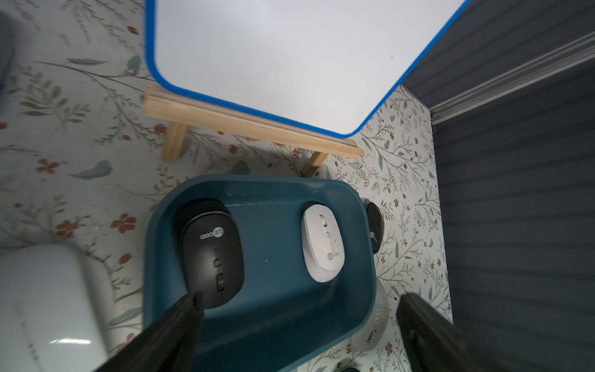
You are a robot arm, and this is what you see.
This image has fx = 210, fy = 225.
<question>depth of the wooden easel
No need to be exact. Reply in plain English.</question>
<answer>About 15 cm from the camera.</answer>
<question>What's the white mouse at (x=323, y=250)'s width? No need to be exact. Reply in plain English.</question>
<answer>Probably around 6 cm.</answer>
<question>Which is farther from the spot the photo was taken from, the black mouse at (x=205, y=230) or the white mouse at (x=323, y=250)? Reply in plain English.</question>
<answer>The white mouse is further away.</answer>
